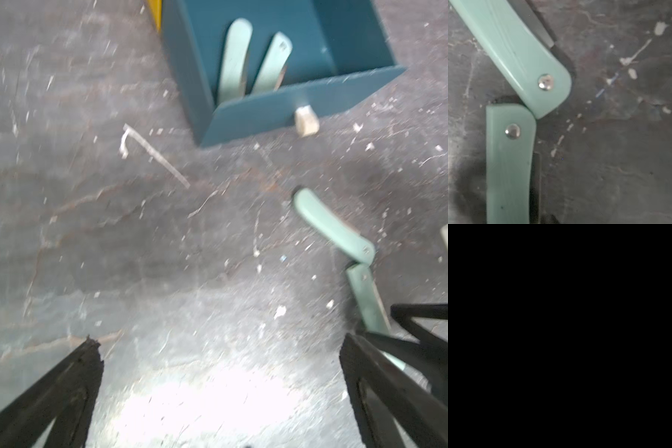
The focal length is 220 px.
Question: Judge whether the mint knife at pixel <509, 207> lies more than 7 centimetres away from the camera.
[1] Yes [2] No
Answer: 1

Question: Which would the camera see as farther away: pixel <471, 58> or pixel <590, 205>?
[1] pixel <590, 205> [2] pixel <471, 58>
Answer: 1

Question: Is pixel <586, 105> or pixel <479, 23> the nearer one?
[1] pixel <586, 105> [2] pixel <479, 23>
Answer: 2

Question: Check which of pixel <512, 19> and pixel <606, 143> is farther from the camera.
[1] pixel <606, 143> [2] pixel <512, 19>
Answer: 1

